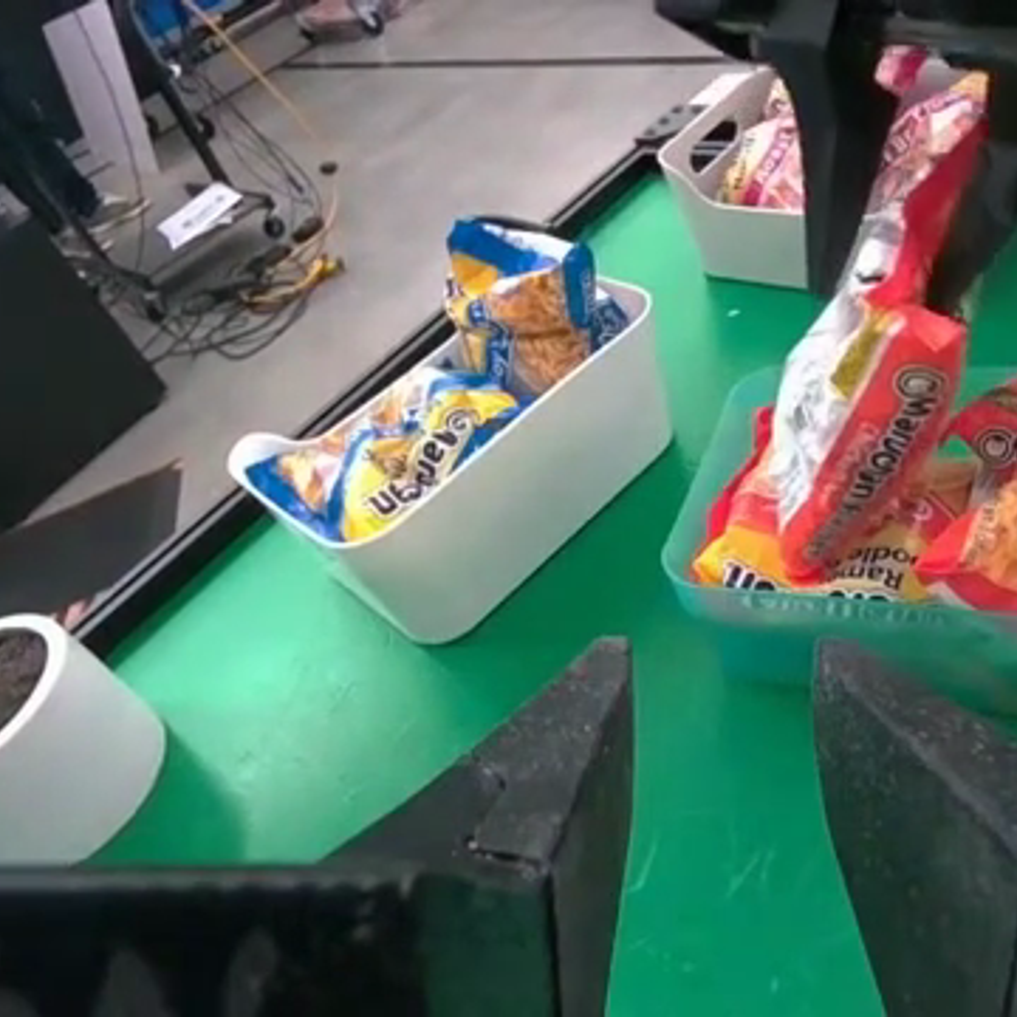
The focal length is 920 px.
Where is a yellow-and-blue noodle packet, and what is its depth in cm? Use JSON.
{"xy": [354, 478], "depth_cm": 41.1}
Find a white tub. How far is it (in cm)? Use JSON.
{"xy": [442, 566], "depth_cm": 40.2}
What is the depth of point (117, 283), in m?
3.044
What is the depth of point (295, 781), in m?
0.403
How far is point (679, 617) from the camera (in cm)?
40.8
